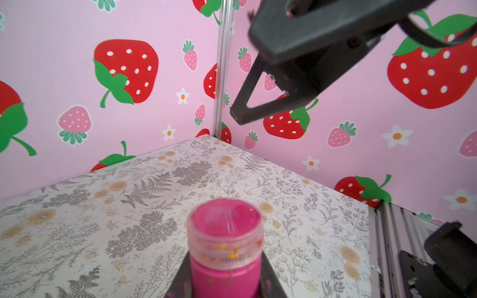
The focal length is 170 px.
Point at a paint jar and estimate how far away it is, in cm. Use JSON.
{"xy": [224, 280], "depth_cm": 6.3}
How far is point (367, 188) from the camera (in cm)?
58.1
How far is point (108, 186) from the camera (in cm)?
46.7
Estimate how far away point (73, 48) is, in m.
0.401
